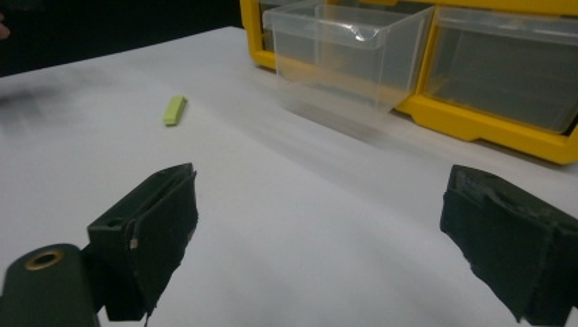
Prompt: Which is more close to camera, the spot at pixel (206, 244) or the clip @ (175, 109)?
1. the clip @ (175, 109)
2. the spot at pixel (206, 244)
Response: 2

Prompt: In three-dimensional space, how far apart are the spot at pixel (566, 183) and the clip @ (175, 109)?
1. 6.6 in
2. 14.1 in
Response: 2

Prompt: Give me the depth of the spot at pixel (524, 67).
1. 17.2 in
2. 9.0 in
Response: 2

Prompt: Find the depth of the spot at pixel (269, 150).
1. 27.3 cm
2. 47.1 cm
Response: 1

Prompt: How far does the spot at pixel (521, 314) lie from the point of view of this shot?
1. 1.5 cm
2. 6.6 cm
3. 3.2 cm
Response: 2

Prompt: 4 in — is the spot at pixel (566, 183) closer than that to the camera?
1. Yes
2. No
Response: 2

